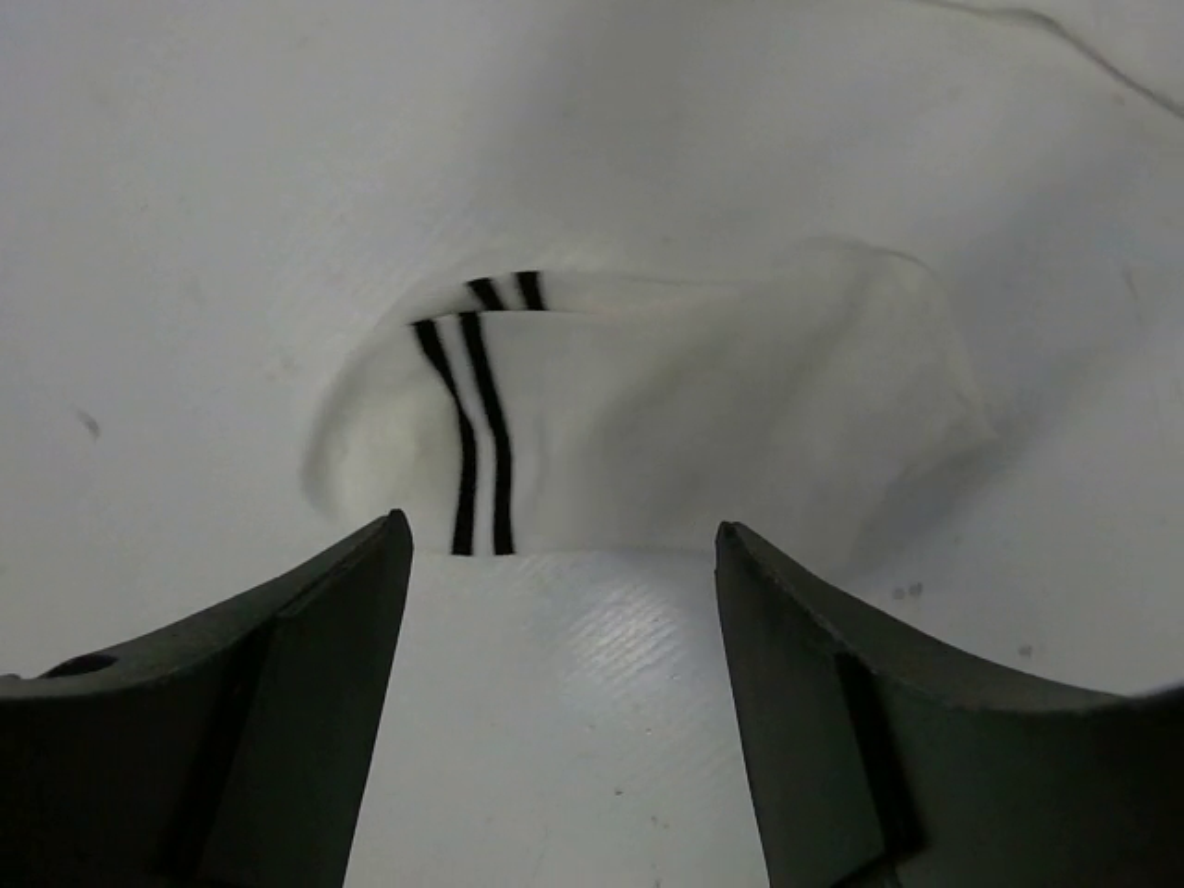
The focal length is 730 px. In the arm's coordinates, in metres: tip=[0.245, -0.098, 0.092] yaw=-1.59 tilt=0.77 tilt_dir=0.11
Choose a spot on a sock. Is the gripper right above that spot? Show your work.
Sock: pixel (561, 411)
Going straight down, the gripper lands at: (606, 474)
Gap right in the picture ≈ -0.014 m
Gap up in the picture ≈ 0.021 m
Picture right, in the arm's axes = (cos(yaw), sin(yaw)) = (cos(-1.59), sin(-1.59)) = (-0.019, -1.000)
Picture up, in the arm's axes = (-sin(yaw), cos(yaw)) = (1.000, -0.019)
Move = gap right · picture right + gap up · picture up = -0.014 · (-0.019, -1.000) + 0.021 · (1.000, -0.019) = (0.021, 0.014) m
New position = tip + move = (0.245, -0.098) + (0.021, 0.014) = (0.266, -0.084) m
Length of the move = √(0.021² + 0.014²) = 0.025 m
Lined up (within 0.02 m)? 0.025 ≥ 0.02, so no
